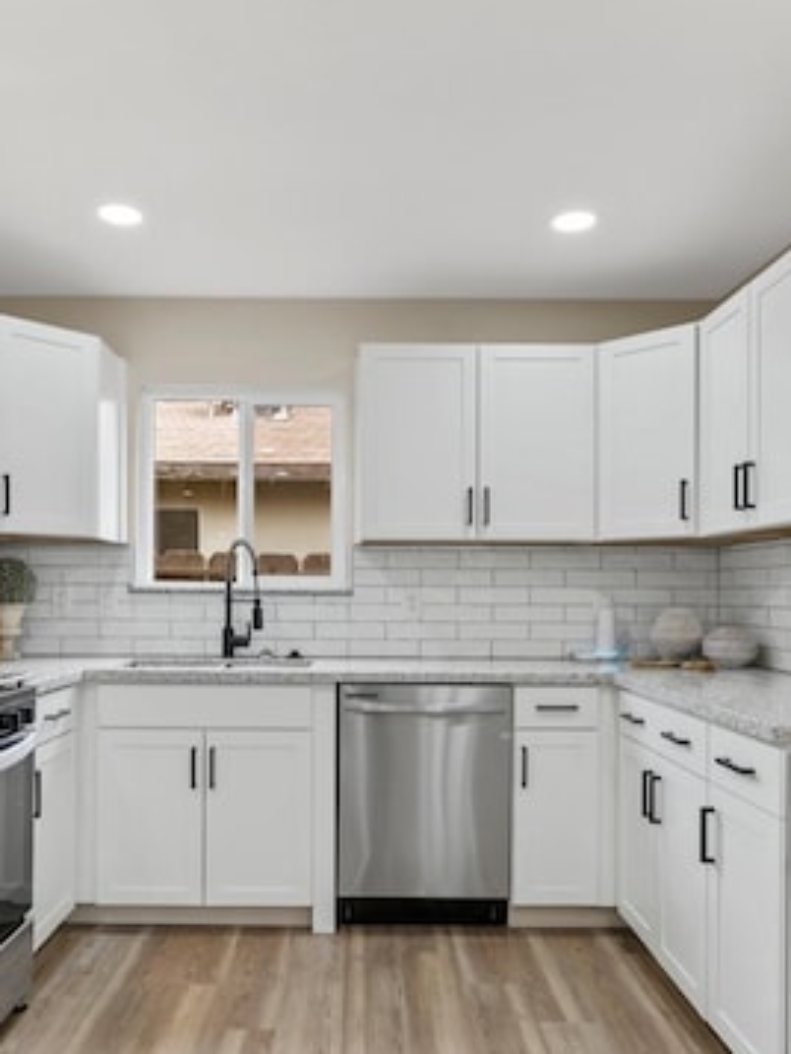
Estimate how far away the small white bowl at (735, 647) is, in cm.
353.7
